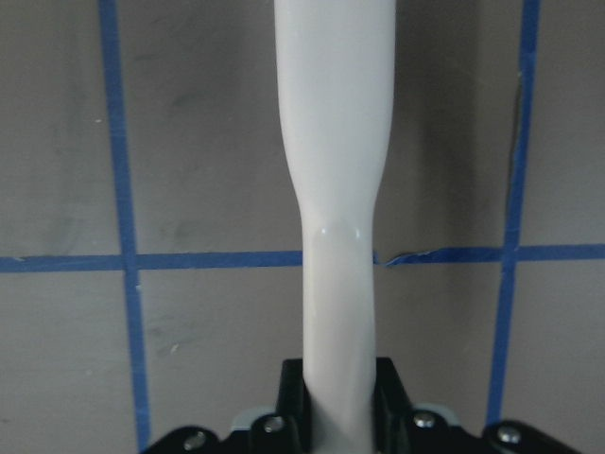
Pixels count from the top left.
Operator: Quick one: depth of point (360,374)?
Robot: 140mm
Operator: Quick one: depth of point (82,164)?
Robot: 258mm
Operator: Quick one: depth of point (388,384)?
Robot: 138mm
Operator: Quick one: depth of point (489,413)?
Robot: 299mm
